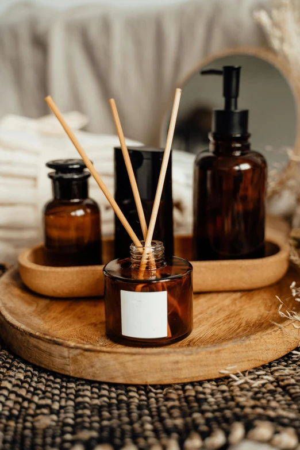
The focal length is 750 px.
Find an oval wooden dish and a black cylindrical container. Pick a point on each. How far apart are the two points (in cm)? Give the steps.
Oval wooden dish: pixel (202, 269), depth ≈ 76.2 cm
Black cylindrical container: pixel (146, 193), depth ≈ 75.6 cm
Offset in the image plane ≈ 9.5 cm
Depth offset = 76.2 - 75.6 = 0.6 cm
Distance = √(offset in the image plane² + depth offset²) = √(9.5² + 0.6²) = 9.5 cm
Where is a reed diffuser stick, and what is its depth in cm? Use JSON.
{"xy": [162, 177], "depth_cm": 69.4}
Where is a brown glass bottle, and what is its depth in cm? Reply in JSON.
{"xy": [229, 184], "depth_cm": 77.6}
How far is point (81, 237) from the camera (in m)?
0.792
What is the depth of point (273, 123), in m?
1.021
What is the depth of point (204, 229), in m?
0.800
